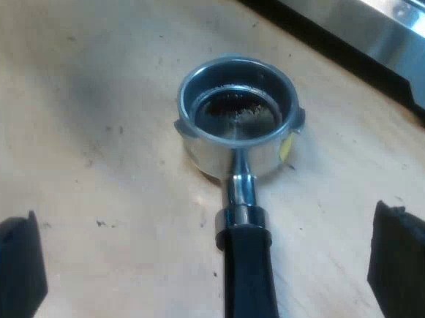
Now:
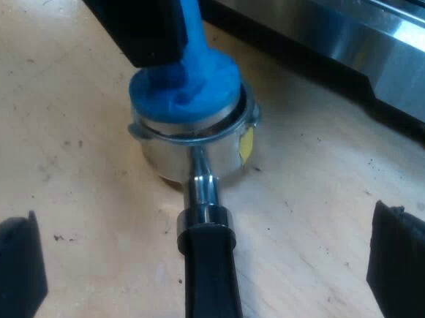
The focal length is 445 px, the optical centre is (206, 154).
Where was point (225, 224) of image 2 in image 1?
[262, 226]
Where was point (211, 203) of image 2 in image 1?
[250, 204]
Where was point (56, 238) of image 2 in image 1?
[99, 224]
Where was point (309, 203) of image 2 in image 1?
[341, 205]
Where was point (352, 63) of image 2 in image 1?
[396, 67]
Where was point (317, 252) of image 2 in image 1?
[346, 254]
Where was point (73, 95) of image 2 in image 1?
[113, 79]
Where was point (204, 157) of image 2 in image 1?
[245, 158]
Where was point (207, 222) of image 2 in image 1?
[246, 223]
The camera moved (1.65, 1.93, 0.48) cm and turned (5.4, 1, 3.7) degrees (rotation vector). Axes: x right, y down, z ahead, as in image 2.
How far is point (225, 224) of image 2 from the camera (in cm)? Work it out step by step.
Same point in image 1: (262, 226)
Lens distortion: small
Without the rotation = (262, 226) rotated by (-5.4, -1, -3.7) degrees = (261, 266)
Disparity in y = 266 - 224 = 42 px
Pixels from centre = 266 - 154 = 112 px
Depth = (focal length * move down - pixels from centre * move ahead) / disparity = (445 * 1.93 - 112 * 0.48) / 42 = (858.85 - 53.76) / 42 = 805.09 / 42 = 19.2 cm
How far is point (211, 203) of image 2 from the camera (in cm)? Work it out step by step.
Same point in image 1: (250, 204)
Lens distortion: small
Without the rotation = (250, 204) rotated by (-5.4, -1, -3.7) degrees = (247, 244)
Disparity in y = 244 - 203 = 41 px
Pixels from centre = 244 - 154 = 90 px
Depth = (focal length * move down - pixels from centre * move ahead) / disparity = (445 * 1.93 - 90 * 0.48) / 41 = (858.85 - 43.2) / 41 = 815.65 / 41 = 19.9 cm
